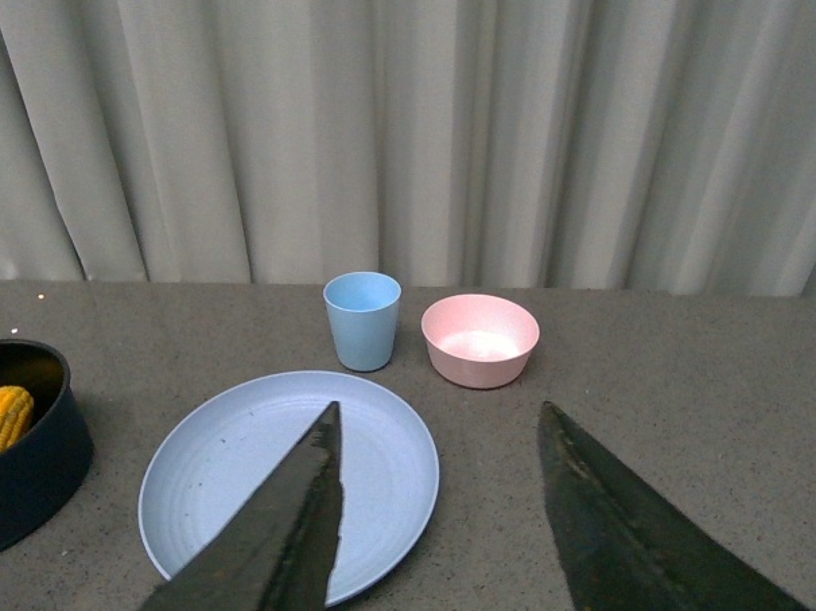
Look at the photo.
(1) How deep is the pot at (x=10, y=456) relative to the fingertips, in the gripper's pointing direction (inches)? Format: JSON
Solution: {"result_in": 7.3}
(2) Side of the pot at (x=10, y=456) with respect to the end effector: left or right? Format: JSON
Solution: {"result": "left"}
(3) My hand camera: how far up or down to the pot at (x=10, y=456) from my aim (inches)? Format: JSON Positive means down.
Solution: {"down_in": 8.3}
